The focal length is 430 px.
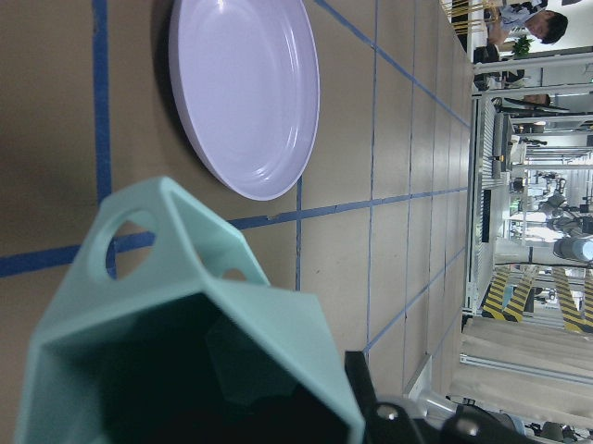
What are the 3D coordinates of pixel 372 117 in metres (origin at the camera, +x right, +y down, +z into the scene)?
(0.116, -0.166, 0.673)

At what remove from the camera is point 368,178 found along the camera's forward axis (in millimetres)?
668

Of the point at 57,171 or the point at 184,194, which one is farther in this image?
the point at 57,171

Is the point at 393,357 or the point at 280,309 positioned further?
the point at 393,357

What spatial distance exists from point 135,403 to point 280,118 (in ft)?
1.017

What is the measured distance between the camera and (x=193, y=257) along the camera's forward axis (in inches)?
4.44

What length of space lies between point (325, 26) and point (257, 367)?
433 millimetres

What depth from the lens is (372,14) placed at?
2.102 ft

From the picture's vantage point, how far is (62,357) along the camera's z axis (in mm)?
117

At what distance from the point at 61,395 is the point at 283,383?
9.1 cm

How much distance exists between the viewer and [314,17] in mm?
477

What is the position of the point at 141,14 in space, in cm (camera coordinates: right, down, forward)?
(-9.9, -13.1, 26.8)

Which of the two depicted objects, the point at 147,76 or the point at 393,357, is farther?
the point at 393,357

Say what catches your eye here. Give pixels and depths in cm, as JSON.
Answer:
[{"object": "purple plate", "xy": [246, 88], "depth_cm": 36.1}]

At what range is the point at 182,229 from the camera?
125 millimetres

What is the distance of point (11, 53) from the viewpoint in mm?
204

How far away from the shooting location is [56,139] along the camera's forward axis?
22.6 centimetres

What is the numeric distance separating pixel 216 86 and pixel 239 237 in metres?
0.155
